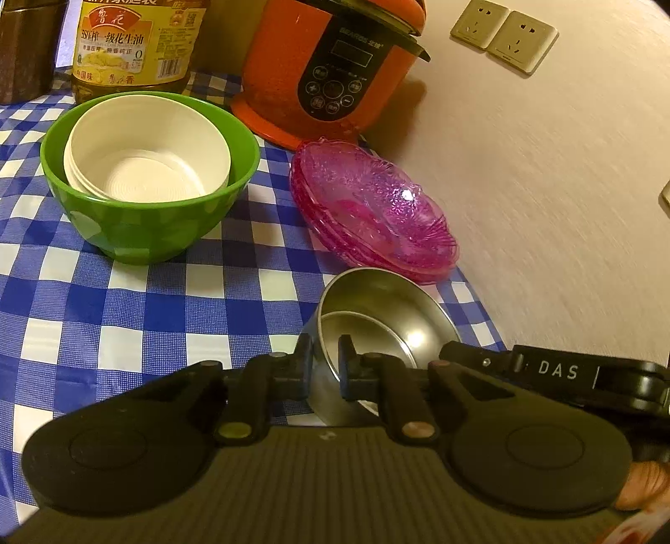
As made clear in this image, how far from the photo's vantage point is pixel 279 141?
0.362 m

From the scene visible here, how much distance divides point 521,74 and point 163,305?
0.451 m

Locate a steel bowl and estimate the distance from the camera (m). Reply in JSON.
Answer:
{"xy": [389, 309], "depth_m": 0.226}

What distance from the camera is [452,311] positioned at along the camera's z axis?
0.304 meters

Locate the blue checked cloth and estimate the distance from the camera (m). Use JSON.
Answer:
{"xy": [126, 326], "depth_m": 0.156}

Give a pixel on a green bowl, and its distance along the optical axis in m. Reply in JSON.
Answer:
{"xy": [146, 234], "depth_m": 0.145}

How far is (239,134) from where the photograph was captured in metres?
0.208

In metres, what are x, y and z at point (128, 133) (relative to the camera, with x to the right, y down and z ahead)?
(-0.154, -0.102, 0.191)

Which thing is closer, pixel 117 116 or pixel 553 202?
pixel 117 116

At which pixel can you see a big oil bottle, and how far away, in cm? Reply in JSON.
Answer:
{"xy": [129, 42], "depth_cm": 20.9}

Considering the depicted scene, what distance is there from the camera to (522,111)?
290mm

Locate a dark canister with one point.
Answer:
[24,50]

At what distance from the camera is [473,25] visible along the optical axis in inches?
12.58

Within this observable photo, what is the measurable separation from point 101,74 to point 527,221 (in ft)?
1.652

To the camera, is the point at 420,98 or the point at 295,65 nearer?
the point at 295,65

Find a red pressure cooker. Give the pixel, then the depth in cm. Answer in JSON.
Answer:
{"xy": [330, 67], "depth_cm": 28.8}

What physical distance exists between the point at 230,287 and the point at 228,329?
3.3cm

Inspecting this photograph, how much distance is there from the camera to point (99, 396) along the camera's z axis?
12.2cm

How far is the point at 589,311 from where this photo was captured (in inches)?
9.05

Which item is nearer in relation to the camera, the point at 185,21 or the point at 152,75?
the point at 185,21

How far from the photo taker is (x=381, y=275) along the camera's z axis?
21.4cm

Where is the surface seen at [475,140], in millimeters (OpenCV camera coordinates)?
(195, -163, 354)

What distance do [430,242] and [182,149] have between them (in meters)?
0.247
